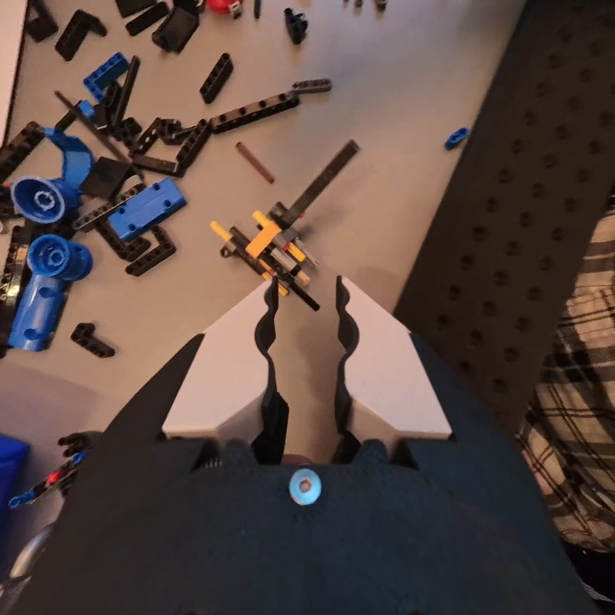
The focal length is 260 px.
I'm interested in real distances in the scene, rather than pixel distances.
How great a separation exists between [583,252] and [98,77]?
377 millimetres

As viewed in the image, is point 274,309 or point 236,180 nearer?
point 274,309

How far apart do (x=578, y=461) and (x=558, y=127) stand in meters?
0.271

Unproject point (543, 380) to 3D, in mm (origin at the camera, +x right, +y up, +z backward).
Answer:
(213, -66, -233)

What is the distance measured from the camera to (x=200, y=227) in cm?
20.1

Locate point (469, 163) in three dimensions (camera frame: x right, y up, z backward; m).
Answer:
(0.114, 0.101, -0.181)

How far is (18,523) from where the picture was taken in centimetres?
18.9

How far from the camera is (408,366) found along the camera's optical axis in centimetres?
8.0

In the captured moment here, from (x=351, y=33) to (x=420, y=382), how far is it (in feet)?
0.903

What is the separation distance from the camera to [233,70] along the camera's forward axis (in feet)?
0.685

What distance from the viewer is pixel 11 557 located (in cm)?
18.7

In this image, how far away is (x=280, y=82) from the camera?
0.678ft

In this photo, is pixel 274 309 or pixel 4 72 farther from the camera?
pixel 4 72

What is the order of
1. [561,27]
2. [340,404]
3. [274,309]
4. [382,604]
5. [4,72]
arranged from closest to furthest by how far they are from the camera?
1. [382,604]
2. [340,404]
3. [274,309]
4. [561,27]
5. [4,72]

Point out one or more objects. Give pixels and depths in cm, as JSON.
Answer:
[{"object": "small Lego assembly", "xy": [269, 246], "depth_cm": 16.7}, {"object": "black perforated board", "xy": [532, 199], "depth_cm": 17.1}, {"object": "brown axle", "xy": [254, 162], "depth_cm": 19.7}, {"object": "grey table", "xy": [382, 116], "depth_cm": 20.1}]

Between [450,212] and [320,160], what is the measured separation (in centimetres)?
10.4

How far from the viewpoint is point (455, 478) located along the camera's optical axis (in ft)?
0.177

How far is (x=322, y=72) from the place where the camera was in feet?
0.675
